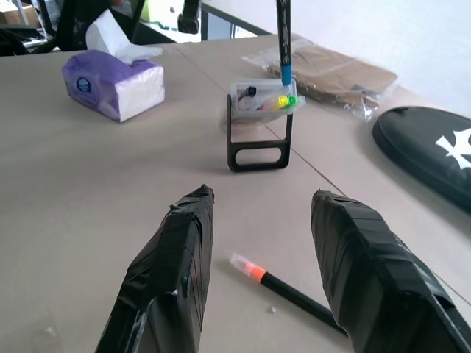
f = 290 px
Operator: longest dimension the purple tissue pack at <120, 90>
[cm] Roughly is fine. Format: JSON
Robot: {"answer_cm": 13}
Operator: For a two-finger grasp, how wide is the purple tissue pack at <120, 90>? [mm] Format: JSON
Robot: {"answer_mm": 73}
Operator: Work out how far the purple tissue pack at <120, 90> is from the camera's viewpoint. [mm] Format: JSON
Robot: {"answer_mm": 355}
